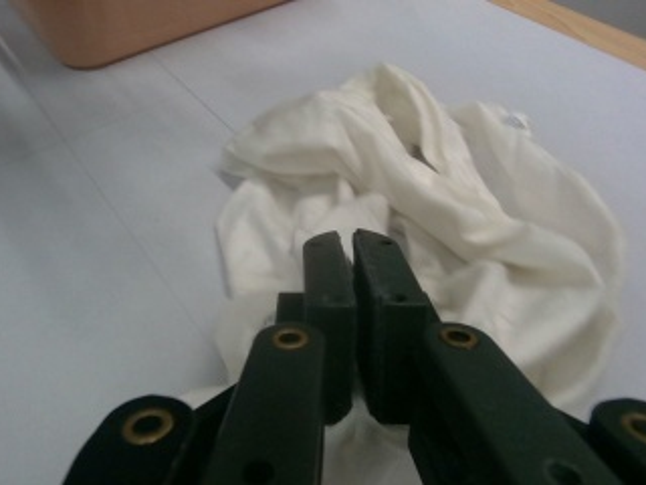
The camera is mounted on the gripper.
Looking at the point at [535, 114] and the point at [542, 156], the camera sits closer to the point at [542, 156].
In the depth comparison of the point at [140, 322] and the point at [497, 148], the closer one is the point at [140, 322].
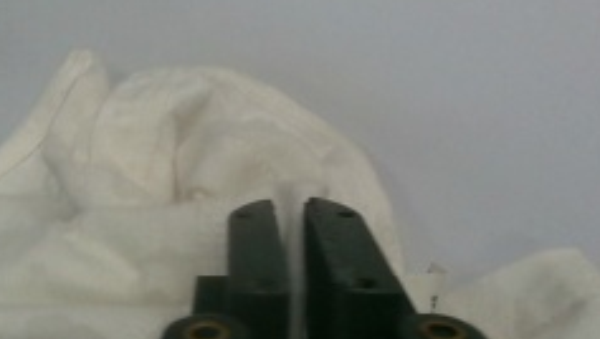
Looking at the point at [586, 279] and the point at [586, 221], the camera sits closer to the point at [586, 279].
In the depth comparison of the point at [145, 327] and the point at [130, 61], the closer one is the point at [145, 327].
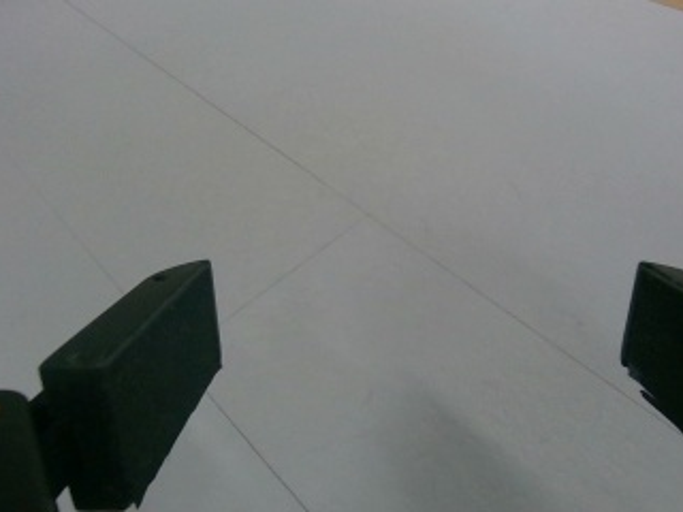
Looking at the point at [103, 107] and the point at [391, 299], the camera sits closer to the point at [391, 299].
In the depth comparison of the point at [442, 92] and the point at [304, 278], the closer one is the point at [304, 278].
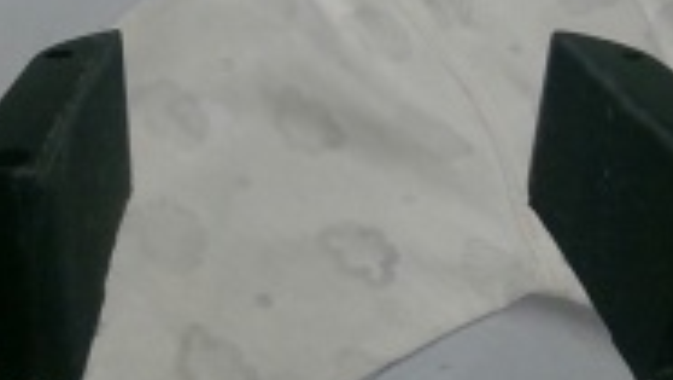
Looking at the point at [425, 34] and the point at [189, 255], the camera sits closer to the point at [189, 255].
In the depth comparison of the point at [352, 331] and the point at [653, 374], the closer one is the point at [653, 374].
